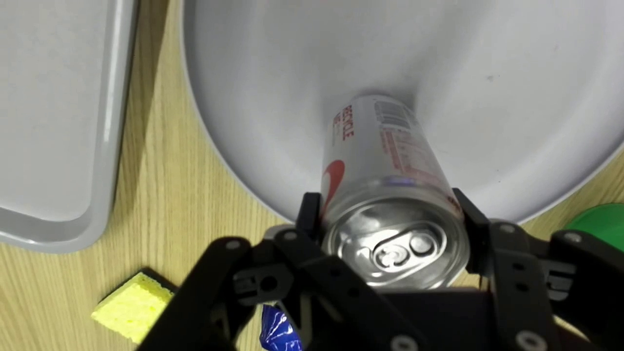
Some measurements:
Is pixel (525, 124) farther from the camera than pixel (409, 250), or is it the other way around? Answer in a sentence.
I think pixel (525, 124).
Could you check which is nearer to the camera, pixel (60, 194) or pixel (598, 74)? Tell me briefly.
Pixel (598, 74), I think.
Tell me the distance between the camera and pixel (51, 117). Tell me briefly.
23.3 cm, roughly.
